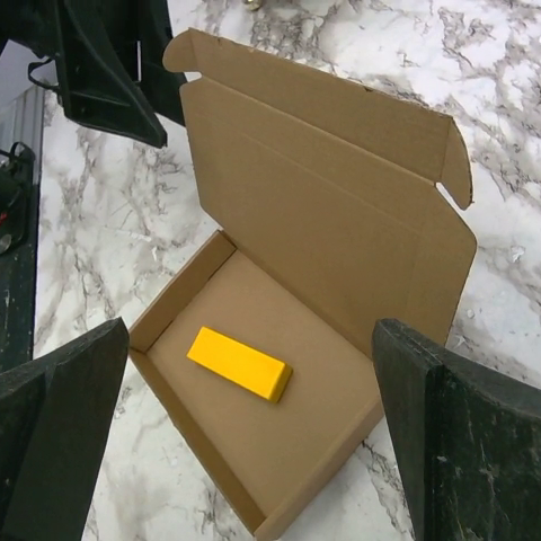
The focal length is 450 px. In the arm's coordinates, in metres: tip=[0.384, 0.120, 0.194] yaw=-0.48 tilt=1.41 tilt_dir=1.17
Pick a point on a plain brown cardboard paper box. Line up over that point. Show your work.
Plain brown cardboard paper box: at (318, 168)
Where the gripper would land: (364, 412)
Error right in the image ≈ 0.013 m (measured in the arm's xy plane; from this camera angle, the point appears left of the landing spot)
Error up in the image ≈ 0.108 m
Image right, in the arm's axes = (cos(yaw), sin(yaw)) = (cos(-0.48), sin(-0.48)) = (0.887, -0.462)
Image up, in the arm's axes = (-sin(yaw), cos(yaw)) = (0.462, 0.887)
Move = error right × image right + error up × image up = 0.013 × (0.887, -0.462) + 0.108 × (0.462, 0.887) = (0.061, 0.090) m
Target = tip + move = (0.384, 0.120) + (0.061, 0.090) = (0.445, 0.210) m
Length of the move = √(0.061² + 0.090²) = 0.109 m
Lined up before moving (within 0.02 m)? 0.109 ≥ 0.02, so no
